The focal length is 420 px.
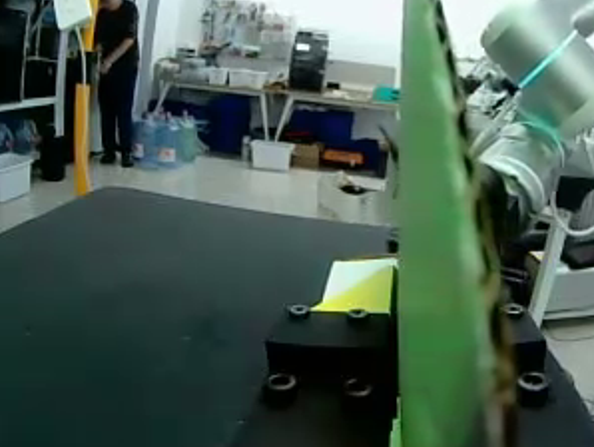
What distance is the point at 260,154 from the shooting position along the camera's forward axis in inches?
159.45

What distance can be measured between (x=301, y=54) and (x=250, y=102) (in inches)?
30.12

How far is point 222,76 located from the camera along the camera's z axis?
4.317m

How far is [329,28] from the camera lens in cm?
431.4

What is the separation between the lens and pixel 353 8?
421.2 cm

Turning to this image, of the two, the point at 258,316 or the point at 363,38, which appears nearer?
the point at 258,316

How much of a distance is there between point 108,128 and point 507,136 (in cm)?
383.0

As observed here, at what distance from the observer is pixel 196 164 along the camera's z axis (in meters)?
3.977

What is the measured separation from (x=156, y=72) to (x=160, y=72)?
0.050m

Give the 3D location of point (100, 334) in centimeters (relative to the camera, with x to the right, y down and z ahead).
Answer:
(-18.9, 11.3, 36.3)

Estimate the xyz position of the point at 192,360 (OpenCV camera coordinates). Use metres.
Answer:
(-0.096, 0.123, 0.354)

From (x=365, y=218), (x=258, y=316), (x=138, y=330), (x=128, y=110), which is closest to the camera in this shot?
(x=138, y=330)

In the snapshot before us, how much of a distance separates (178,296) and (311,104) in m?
4.135

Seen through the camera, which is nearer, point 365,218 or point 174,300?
point 174,300

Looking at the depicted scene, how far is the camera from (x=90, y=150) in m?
3.771

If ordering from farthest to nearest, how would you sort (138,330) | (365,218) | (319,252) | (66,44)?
(66,44), (365,218), (319,252), (138,330)

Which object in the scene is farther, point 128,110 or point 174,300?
point 128,110

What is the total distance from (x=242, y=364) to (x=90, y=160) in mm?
3831

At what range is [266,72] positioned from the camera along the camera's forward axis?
4.497 m

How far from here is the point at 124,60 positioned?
129.82 inches

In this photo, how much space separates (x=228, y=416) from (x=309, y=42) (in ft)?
14.187

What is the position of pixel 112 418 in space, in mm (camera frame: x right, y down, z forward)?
(-145, 151, 272)

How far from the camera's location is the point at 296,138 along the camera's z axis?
14.575 feet
